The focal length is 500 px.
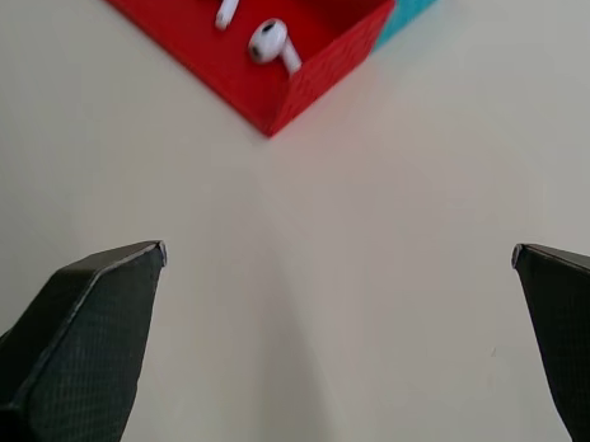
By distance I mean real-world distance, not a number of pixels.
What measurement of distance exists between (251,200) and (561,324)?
0.483 ft

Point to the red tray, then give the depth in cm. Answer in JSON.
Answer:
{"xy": [288, 15], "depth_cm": 26.6}

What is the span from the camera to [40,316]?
0.064 metres

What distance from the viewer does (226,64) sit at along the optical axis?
24.4cm

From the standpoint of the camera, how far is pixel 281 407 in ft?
0.564

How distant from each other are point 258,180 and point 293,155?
2.3cm

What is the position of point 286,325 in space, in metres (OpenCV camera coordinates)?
(-0.003, 0.039, 0.187)

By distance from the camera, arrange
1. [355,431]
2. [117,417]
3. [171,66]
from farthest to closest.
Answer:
[171,66], [355,431], [117,417]

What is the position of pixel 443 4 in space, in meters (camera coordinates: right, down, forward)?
(0.093, -0.136, 0.316)

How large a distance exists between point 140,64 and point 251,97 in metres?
0.053

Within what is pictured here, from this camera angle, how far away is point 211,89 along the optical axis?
237 millimetres

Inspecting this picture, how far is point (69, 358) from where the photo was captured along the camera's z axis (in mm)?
61

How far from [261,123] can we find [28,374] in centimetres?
18.6

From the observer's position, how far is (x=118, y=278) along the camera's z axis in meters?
0.078

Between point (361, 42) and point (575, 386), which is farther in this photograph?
point (361, 42)

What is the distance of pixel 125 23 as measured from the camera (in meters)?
0.243

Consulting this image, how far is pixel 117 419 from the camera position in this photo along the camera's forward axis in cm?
7.5

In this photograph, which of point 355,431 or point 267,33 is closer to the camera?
point 355,431
